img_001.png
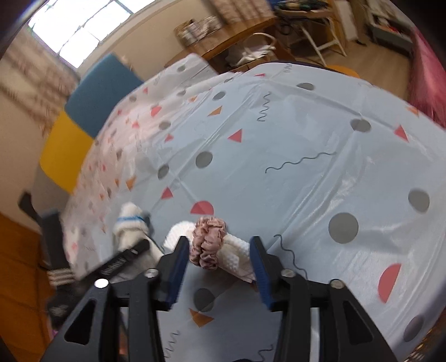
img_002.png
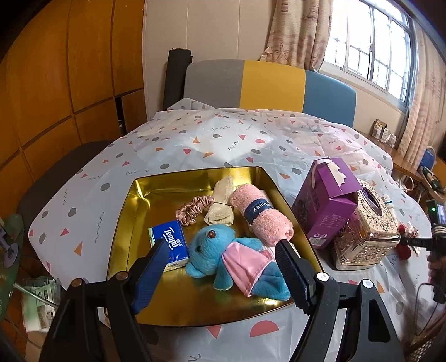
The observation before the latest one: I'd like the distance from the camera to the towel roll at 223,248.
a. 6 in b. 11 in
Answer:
a
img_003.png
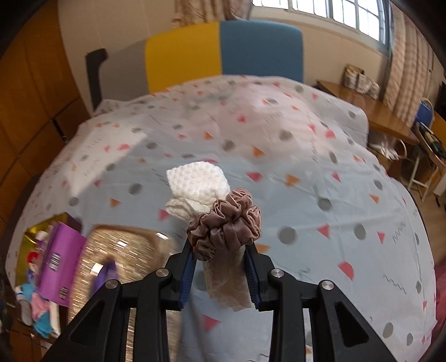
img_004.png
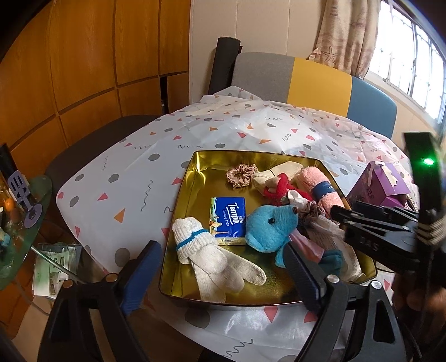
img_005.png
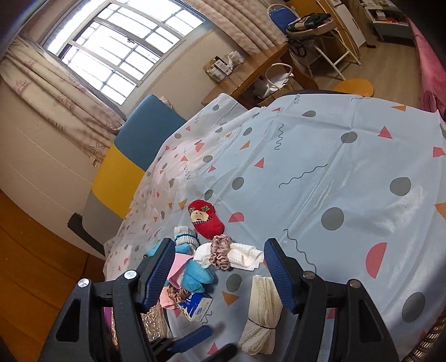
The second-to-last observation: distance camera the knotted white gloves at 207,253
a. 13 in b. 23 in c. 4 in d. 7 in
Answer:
d
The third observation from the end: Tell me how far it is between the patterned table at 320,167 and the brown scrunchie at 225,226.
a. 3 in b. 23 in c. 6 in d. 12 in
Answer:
d
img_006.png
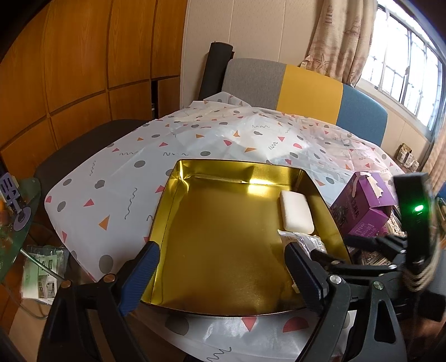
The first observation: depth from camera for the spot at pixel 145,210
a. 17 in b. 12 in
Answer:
b
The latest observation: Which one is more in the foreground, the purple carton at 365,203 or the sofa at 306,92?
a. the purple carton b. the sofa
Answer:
a
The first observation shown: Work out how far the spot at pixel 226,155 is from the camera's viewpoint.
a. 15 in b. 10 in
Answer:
b
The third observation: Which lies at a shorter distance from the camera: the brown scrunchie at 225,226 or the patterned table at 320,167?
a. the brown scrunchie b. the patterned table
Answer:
a
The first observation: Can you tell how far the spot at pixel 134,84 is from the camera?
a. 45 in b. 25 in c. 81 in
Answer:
b
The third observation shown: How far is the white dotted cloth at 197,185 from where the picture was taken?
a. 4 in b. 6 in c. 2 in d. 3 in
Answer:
a
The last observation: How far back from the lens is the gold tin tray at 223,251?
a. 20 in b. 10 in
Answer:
b
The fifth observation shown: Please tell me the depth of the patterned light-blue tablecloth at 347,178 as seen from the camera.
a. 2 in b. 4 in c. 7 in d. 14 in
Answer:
c
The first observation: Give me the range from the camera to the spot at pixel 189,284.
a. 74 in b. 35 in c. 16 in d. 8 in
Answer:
d
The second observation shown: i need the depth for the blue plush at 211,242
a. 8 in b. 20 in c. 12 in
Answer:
a
